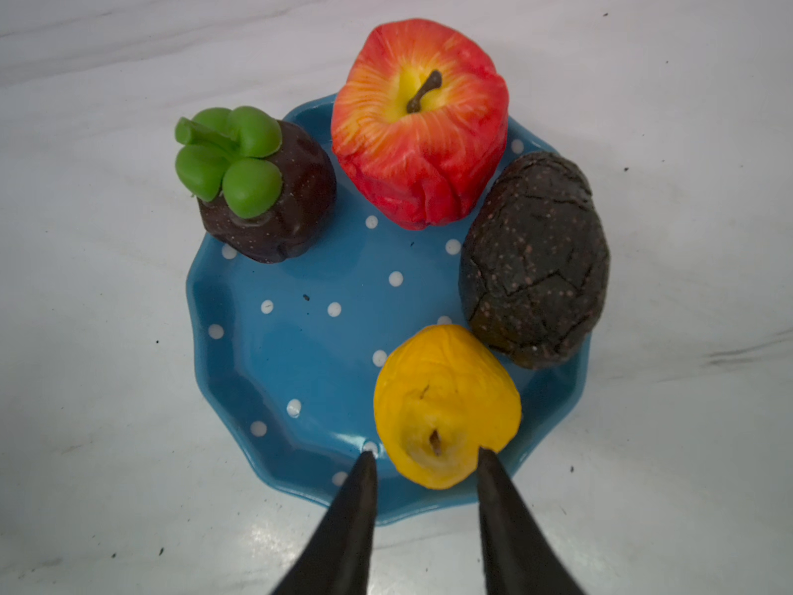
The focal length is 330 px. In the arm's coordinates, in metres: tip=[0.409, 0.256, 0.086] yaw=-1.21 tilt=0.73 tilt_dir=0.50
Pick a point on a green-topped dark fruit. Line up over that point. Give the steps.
Green-topped dark fruit: pixel (253, 166)
Where the gripper would land: (432, 462)
Gap right in the picture ≈ -0.067 m
Gap up in the picture ≈ 0.096 m
Picture right, in the arm's axes = (cos(yaw), sin(yaw)) = (cos(-1.21), sin(-1.21)) = (0.353, -0.936)
Picture up, in the arm's axes = (-sin(yaw), cos(yaw)) = (0.936, 0.353)
Move = gap right × picture right + gap up × picture up = -0.067 × (0.353, -0.936) + 0.096 × (0.936, 0.353) = (0.066, 0.097) m
Goal = tip + move = (0.409, 0.256) + (0.066, 0.097) = (0.475, 0.353) m
Length of the move = √(0.066² + 0.097²) = 0.117 m
Lined up before the move (within 0.02 m)? 0.117 ≥ 0.02, so no
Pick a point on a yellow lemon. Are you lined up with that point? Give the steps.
Yellow lemon: pixel (448, 407)
Where the gripper would land: (432, 462)
Gap right in the picture ≈ 0.005 m
Gap up in the picture ≈ 0.016 m
Picture right, in the arm's axes = (cos(yaw), sin(yaw)) = (cos(-1.21), sin(-1.21)) = (0.353, -0.936)
Picture up, in the arm's axes = (-sin(yaw), cos(yaw)) = (0.936, 0.353)
Move = gap right × picture right + gap up × picture up = 0.005 × (0.353, -0.936) + 0.016 × (0.936, 0.353) = (0.017, 0.001) m
Goal = tip + move = (0.409, 0.256) + (0.017, 0.001) = (0.426, 0.257) m
Length of the move = √(0.017² + 0.001²) = 0.017 m
Lined up (within 0.02 m)? 0.017 < 0.02, so yes
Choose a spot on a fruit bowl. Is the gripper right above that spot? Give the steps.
Fruit bowl: pixel (299, 325)
Where the gripper would land: (432, 462)
Gap right in the picture ≈ -0.075 m
Gap up in the picture ≈ 0.048 m
Picture right, in the arm's axes = (cos(yaw), sin(yaw)) = (cos(-1.21), sin(-1.21)) = (0.353, -0.936)
Picture up, in the arm's axes = (-sin(yaw), cos(yaw)) = (0.936, 0.353)
Move = gap right × picture right + gap up × picture up = -0.075 × (0.353, -0.936) + 0.048 × (0.936, 0.353) = (0.018, 0.087) m
Goal = tip + move = (0.409, 0.256) + (0.018, 0.087) = (0.427, 0.343) m
Length of the move = √(0.018² + 0.087²) = 0.089 m
Lined up (within 0.02 m)? 0.089 ≥ 0.02, so no
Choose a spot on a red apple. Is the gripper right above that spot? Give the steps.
Red apple: pixel (422, 104)
Where the gripper would land: (432, 462)
Gap right in the picture ≈ -0.003 m
Gap up in the picture ≈ 0.109 m
Picture right, in the arm's axes = (cos(yaw), sin(yaw)) = (cos(-1.21), sin(-1.21)) = (0.353, -0.936)
Picture up, in the arm's axes = (-sin(yaw), cos(yaw)) = (0.936, 0.353)
Move = gap right × picture right + gap up × picture up = -0.003 × (0.353, -0.936) + 0.109 × (0.936, 0.353) = (0.101, 0.041) m
Goal = tip + move = (0.409, 0.256) + (0.101, 0.041) = (0.510, 0.297) m
Length of the move = √(0.101² + 0.041²) = 0.109 m
Lined up (within 0.02 m)? 0.109 ≥ 0.02, so no
